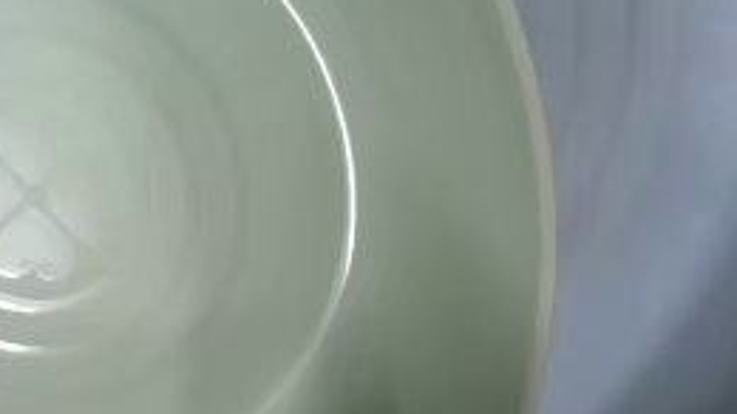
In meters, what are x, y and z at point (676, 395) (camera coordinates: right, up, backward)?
(0.042, -0.026, -0.126)

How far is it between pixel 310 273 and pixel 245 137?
0.067 ft

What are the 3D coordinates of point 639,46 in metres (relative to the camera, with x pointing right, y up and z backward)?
(0.035, 0.021, -0.122)

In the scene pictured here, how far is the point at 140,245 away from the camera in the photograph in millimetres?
126

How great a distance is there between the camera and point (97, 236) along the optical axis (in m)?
0.126

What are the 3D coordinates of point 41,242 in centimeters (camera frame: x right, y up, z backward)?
(-4.5, -0.5, -12.6)

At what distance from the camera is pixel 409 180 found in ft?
0.395

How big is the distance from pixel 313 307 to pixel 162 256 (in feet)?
0.072

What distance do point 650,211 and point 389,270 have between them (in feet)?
0.118

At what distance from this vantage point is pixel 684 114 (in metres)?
0.124

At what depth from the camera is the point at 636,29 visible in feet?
0.399

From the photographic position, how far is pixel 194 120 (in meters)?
0.123

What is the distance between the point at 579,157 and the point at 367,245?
3.1 cm

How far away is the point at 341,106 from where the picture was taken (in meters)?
0.122

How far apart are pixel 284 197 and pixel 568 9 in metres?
0.045

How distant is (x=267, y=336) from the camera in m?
0.127

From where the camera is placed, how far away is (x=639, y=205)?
125mm
